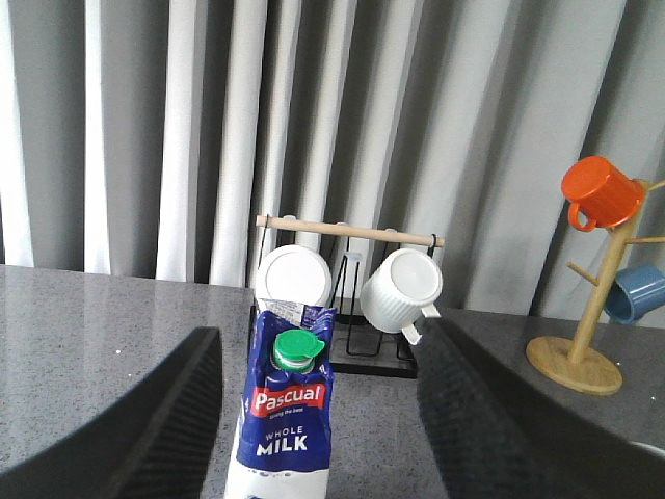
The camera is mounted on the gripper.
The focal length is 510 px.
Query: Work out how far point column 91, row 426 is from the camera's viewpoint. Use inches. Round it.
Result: Close to 3 inches.
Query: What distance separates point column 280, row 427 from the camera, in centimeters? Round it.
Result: I'd say 35 centimeters.
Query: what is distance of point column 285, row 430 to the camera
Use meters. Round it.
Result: That's 0.35 meters.
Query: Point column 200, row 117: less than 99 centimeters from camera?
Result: yes
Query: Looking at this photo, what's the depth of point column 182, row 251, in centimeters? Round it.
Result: Roughly 78 centimeters.
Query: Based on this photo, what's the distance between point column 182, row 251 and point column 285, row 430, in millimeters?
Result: Approximately 485 millimeters.
